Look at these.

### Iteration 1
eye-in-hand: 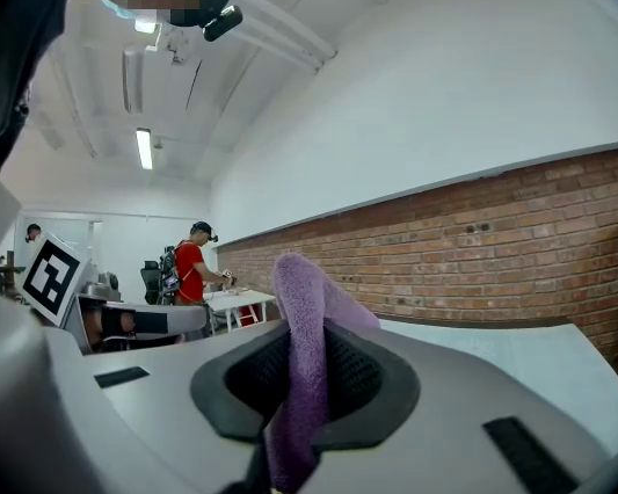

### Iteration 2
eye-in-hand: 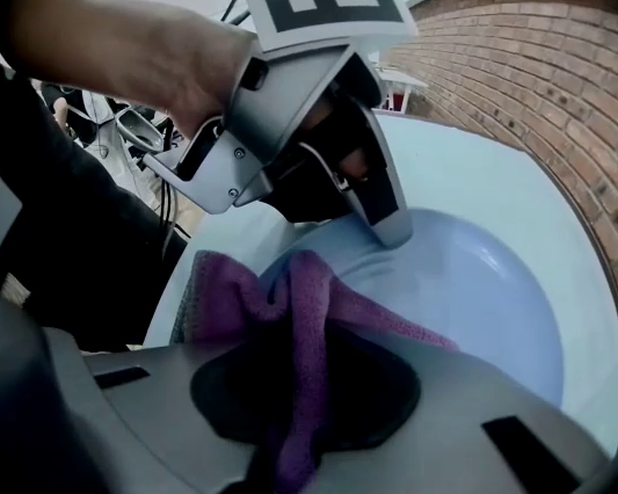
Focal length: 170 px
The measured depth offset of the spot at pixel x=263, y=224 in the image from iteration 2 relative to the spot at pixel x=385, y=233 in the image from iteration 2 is 2.4 inches.
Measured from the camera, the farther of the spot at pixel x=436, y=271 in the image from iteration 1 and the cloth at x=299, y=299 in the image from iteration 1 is the spot at pixel x=436, y=271 in the image from iteration 1.
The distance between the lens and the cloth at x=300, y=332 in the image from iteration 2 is 3.8 inches.
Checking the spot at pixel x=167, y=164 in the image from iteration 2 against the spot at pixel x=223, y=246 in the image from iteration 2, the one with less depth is the spot at pixel x=167, y=164 in the image from iteration 2.
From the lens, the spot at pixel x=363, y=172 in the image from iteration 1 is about 36.0 inches away.
